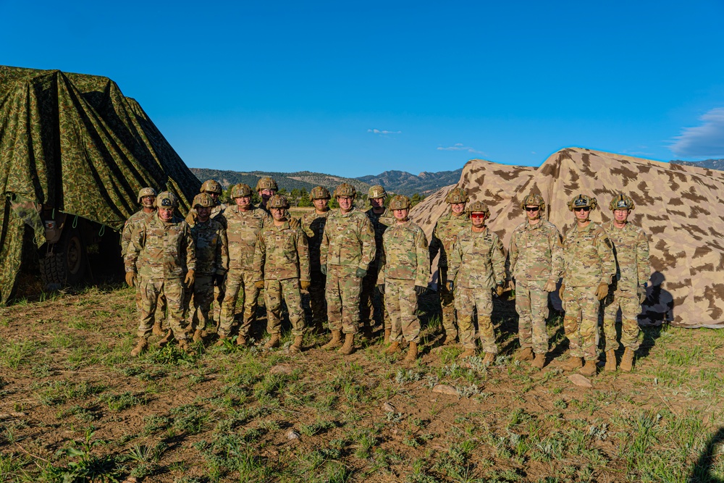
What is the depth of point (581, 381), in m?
5.781
